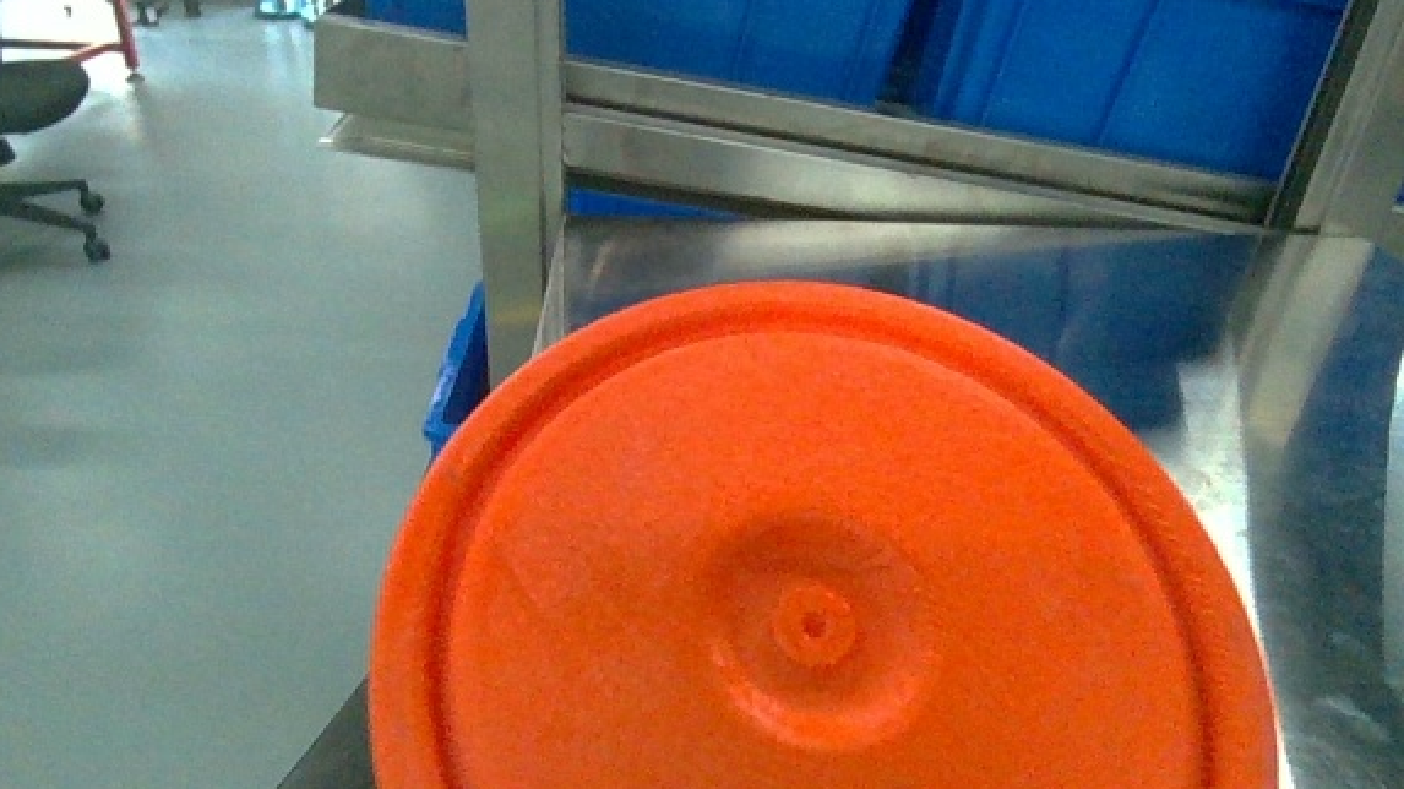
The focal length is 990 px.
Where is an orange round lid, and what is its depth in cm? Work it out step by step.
Pixel: (802, 621)
Opposite edges: (381, 612), (1243, 612)
Size in pixels = 1243 − 381 = 862 px
True size ≈ 5.7 cm
Depth = focal length × true size / size in pixels = 990 × 5.7 / 862 = 6.5 cm
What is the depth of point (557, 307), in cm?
62.7
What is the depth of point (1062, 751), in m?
0.063
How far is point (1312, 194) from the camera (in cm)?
75.0
